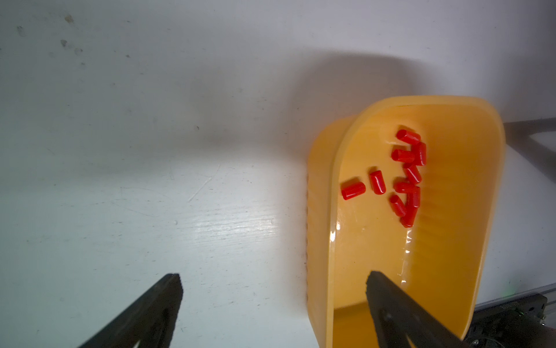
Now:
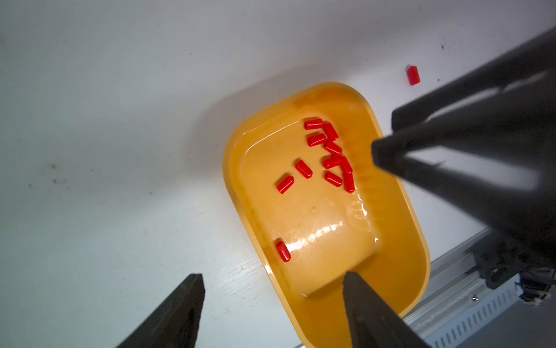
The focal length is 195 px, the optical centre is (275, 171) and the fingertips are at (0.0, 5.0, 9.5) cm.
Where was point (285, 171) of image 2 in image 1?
[358, 175]
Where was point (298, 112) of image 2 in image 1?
[398, 114]
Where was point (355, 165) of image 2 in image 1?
[425, 201]
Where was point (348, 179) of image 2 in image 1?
[410, 213]
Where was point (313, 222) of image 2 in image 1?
[356, 242]
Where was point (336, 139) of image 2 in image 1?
[422, 164]
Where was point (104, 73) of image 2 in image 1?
out of view
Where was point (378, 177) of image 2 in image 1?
[452, 226]
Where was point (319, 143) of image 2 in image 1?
[403, 161]
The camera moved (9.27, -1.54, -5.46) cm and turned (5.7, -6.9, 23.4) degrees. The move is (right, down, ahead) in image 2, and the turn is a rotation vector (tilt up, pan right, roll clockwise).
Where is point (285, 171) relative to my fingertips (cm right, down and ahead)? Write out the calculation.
In image 1: (358, 175)
Lens distortion: small
With the camera's turn undone = (358, 175) rotated by (-5.7, 6.9, -23.4) degrees = (385, 154)
Parallax in x = 385 - 285 = 100 px
Pixels from centre = 385 - 275 = 110 px
Depth = (focal length * move right - pixels from centre * move ahead) / parallax = (195 * 9.27 - 110 * (-5.46)) / 100 = (1807.65 - (-600.6)) / 100 = 2408.25 / 100 = 24.1 cm
Right of the camera = (x - centre x) * depth / focal length = (285 - 275) * 24.1 / 195 = 1.2 cm
Down from the camera = (y - centre y) * depth / focal length = (171 - 171) * 24.1 / 195 = 0.0 cm
Offset = (right, down, depth) - fingertips = (1.2, 0.0, 24.1) - (0.0, 5.0, 9.5) = (1.2, -5.0, 14.6) cm
If I closed now, would that point be between the fingertips? no
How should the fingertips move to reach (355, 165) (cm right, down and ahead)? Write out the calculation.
In image 1: (425, 201)
Lens distortion: small
With the camera's turn undone = (425, 201) rotated by (-5.7, 6.9, -23.4) degrees = (470, 150)
Parallax in x = 470 - 355 = 115 px
Pixels from centre = 470 - 275 = 195 px
Depth = (focal length * move right - pixels from centre * move ahead) / parallax = (195 * 9.27 - 195 * (-5.46)) / 115 = (1807.65 - (-1064.7)) / 115 = 2872.35 / 115 = 25.0 cm
Right of the camera = (x - centre x) * depth / focal length = (355 - 275) * 25.0 / 195 = 10.3 cm
Down from the camera = (y - centre y) * depth / focal length = (165 - 171) * 25.0 / 195 = -0.8 cm
Offset = (right, down, depth) - fingertips = (10.3, -0.8, 25.0) - (0.0, 5.0, 9.5) = (10.3, -5.8, 15.5) cm
If I closed now, would that point be between the fingertips? no
